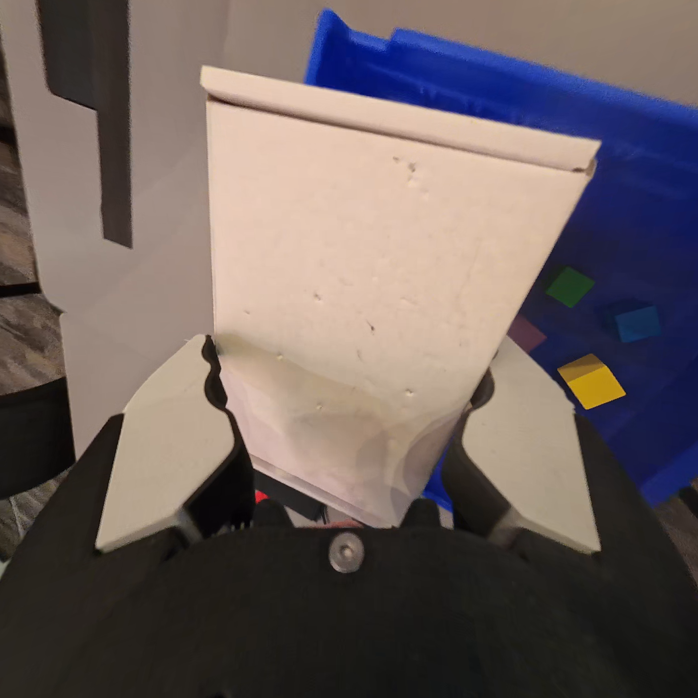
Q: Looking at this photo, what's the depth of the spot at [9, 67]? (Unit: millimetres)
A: approx. 322 mm
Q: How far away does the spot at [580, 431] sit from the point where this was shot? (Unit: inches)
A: approx. 2.9 in
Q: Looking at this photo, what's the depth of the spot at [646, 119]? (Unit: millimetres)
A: approx. 108 mm
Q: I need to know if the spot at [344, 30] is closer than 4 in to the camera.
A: no
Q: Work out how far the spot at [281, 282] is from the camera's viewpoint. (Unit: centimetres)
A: approx. 10.4 cm
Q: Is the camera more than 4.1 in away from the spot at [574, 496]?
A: no
